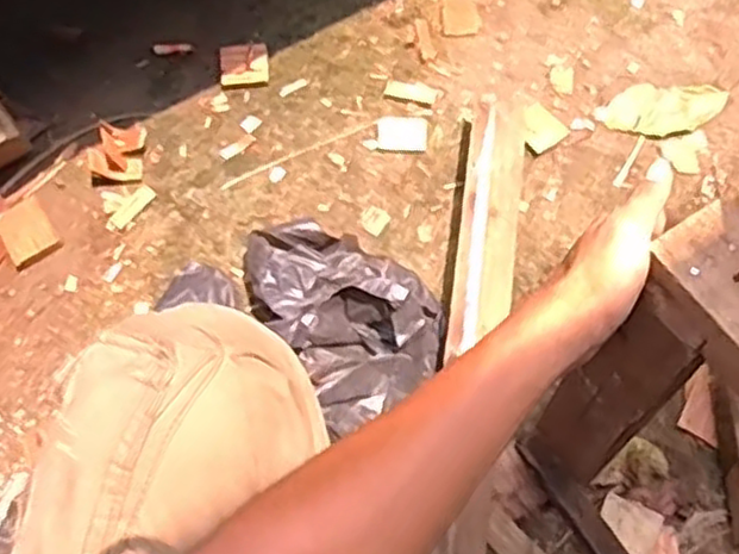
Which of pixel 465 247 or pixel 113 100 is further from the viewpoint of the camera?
pixel 113 100

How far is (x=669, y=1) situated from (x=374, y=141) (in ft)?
1.482

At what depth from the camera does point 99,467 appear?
0.354 metres

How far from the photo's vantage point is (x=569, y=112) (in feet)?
3.344

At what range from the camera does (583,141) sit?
100.1 centimetres

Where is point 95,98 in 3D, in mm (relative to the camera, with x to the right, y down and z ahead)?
(-338, -221, 1016)

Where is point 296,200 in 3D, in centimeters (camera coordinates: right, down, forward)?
(-8.5, -8.9, 96.5)

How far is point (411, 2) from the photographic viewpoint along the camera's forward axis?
1.080 m

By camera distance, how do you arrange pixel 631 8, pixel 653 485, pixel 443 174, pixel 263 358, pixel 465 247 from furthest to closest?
pixel 631 8, pixel 443 174, pixel 465 247, pixel 653 485, pixel 263 358

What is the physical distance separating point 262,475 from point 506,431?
0.126 metres

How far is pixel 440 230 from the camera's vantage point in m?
0.947

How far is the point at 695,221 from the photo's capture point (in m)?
0.461

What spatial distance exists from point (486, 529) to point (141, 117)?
0.629 metres

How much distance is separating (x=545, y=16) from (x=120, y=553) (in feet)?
3.042

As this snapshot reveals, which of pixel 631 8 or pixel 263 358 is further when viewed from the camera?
pixel 631 8

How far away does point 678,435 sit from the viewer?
833mm

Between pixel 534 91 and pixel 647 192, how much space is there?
586 mm

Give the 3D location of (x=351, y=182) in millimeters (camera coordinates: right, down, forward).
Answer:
(-21, -111, 975)

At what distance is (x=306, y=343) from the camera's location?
81.5 centimetres

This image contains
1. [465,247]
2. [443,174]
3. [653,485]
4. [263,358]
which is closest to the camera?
[263,358]

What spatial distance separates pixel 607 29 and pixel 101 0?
2.155ft

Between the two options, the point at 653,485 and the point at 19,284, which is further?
the point at 19,284

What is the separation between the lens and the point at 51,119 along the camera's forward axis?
99.6 centimetres
